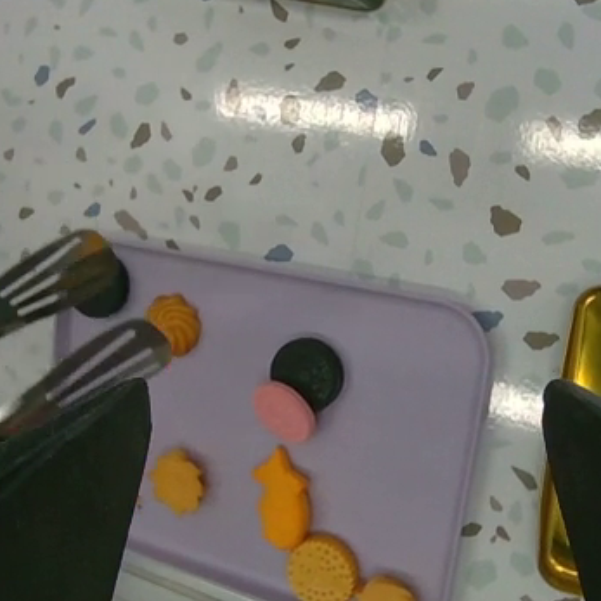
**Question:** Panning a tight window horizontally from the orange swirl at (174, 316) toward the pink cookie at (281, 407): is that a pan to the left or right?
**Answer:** Right.

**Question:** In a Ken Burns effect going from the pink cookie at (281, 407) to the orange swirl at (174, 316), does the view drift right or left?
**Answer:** Left.

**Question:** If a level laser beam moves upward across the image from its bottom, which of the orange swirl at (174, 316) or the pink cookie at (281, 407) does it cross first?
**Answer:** The pink cookie.

